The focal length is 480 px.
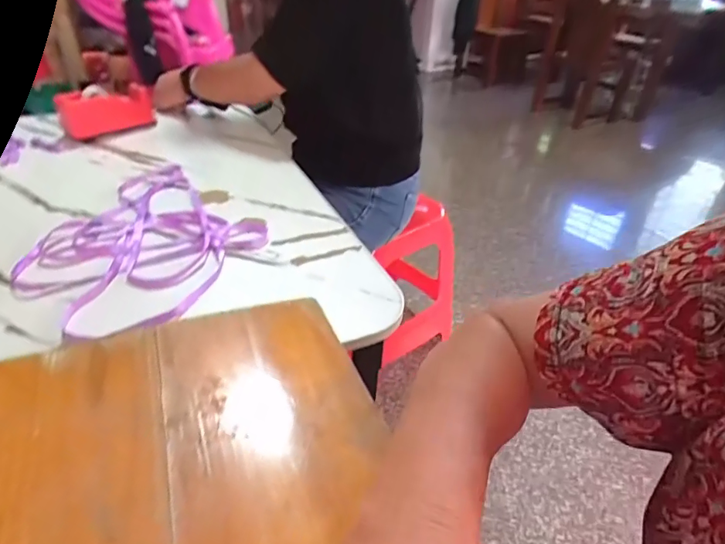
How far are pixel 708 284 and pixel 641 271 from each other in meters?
0.038

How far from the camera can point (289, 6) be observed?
96.8 cm

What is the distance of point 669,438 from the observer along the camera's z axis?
254mm

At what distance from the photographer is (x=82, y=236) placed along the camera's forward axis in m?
0.583

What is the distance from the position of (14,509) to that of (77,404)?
0.073 metres

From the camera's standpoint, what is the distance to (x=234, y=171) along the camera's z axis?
30.94 inches

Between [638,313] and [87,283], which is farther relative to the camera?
[87,283]

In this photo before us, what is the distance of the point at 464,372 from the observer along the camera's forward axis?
0.916 feet

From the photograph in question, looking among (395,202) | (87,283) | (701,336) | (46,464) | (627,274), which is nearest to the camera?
(701,336)

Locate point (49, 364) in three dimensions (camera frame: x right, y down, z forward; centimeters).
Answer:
(-23.6, 7.0, 36.2)

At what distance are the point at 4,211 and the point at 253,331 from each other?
46.9cm

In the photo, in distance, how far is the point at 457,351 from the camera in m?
0.289

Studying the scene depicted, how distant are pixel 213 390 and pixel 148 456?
0.061 m

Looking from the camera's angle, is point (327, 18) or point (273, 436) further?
point (327, 18)

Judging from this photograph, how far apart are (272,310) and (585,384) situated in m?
0.265

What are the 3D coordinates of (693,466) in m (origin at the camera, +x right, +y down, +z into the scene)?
(0.158, 0.093, 0.229)

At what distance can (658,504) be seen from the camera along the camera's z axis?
0.256m

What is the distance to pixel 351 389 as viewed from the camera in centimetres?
36.6

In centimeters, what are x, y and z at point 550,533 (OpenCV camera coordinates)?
(40.4, 56.1, 102.7)

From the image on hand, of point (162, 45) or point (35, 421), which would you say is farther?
point (162, 45)

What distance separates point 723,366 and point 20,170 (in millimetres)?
892

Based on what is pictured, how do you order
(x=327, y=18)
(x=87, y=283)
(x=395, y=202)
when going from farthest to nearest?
(x=395, y=202)
(x=327, y=18)
(x=87, y=283)

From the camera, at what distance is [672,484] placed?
24.5cm
